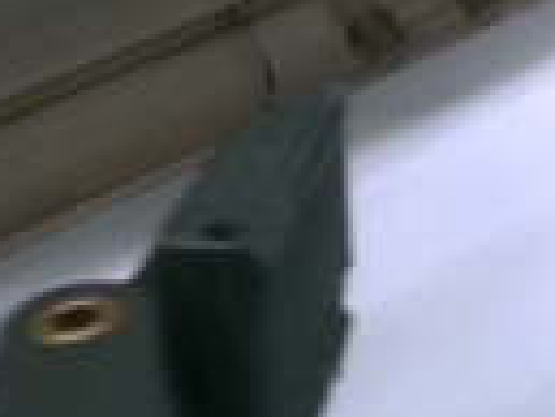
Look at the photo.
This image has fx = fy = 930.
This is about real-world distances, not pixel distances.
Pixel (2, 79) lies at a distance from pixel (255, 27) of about 0.047 metres.
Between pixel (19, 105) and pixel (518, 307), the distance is 0.099 metres.
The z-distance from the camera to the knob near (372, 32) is 0.199 metres.
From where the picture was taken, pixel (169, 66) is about 0.186 metres away.
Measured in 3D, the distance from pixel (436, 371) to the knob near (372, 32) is 0.073 metres.
